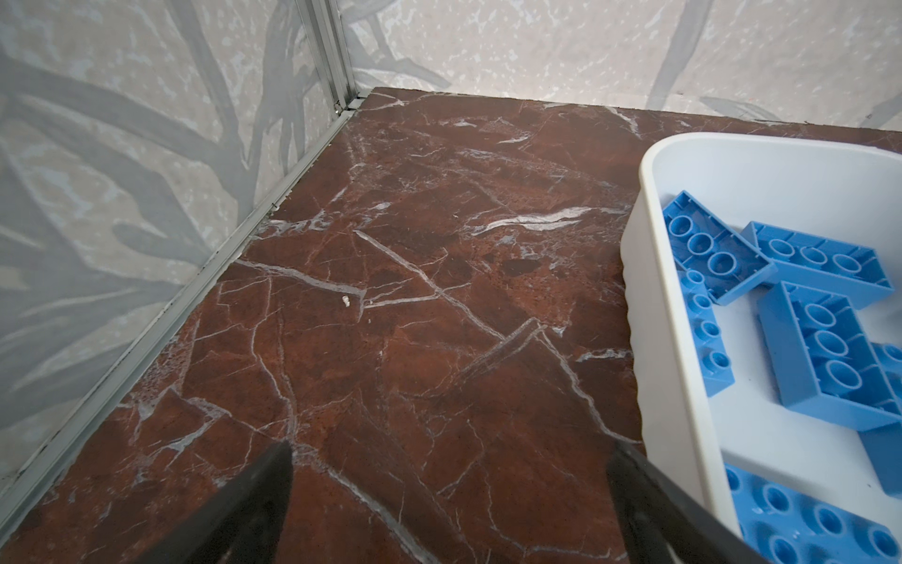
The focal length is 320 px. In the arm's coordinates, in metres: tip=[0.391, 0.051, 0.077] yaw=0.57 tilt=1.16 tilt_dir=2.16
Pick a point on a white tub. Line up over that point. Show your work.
White tub: at (825, 189)
Going straight down, the gripper lands at: (453, 499)
Gap right in the image: about 0.234 m
Gap up in the image: about 0.140 m
Image right, in the arm's axes = (cos(yaw), sin(yaw)) = (cos(0.57), sin(0.57)) = (0.842, 0.540)
Image up, in the arm's axes = (-sin(yaw), cos(yaw)) = (-0.540, 0.842)
Move = gap right * image right + gap up * image up = 0.234 * (0.842, 0.540) + 0.140 * (-0.540, 0.842) = (0.121, 0.244) m
New position = tip + move = (0.391, 0.051) + (0.121, 0.244) = (0.512, 0.295) m
Distance to move = sqrt(0.121^2 + 0.244^2) = 0.272 m
Lined up before moving (within 0.02 m)? 0.272 >= 0.02, so no
